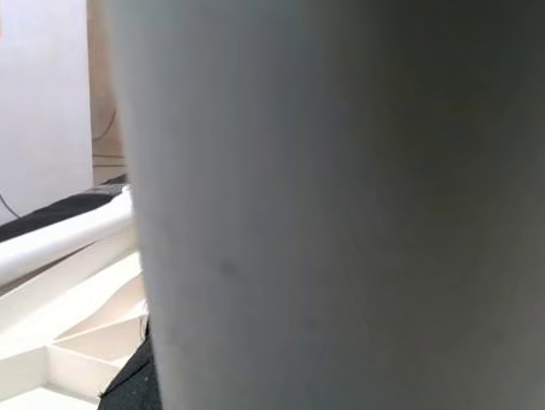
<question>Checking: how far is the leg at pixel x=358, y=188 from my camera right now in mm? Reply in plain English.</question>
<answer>The distance between the lens and the leg at pixel x=358, y=188 is 46 mm.</answer>
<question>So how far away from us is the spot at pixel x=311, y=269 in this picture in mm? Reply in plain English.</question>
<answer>The distance from the camera to the spot at pixel x=311, y=269 comes out to 49 mm.</answer>
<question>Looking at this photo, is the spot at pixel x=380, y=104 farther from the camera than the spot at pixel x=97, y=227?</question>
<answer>No.</answer>
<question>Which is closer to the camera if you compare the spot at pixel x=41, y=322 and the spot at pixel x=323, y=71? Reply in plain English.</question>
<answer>The spot at pixel x=41, y=322 and the spot at pixel x=323, y=71 differ in depth, and the closer of them is the spot at pixel x=323, y=71.</answer>
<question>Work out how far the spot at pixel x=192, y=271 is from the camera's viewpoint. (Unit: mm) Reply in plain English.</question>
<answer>The spot at pixel x=192, y=271 appears at a camera distance of 53 mm.</answer>
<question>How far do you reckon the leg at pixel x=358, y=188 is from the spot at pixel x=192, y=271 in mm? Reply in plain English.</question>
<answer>The leg at pixel x=358, y=188 and the spot at pixel x=192, y=271 sit about 20 mm from each other.</answer>
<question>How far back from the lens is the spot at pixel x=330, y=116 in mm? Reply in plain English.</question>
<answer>The distance from the camera to the spot at pixel x=330, y=116 is 45 mm.</answer>
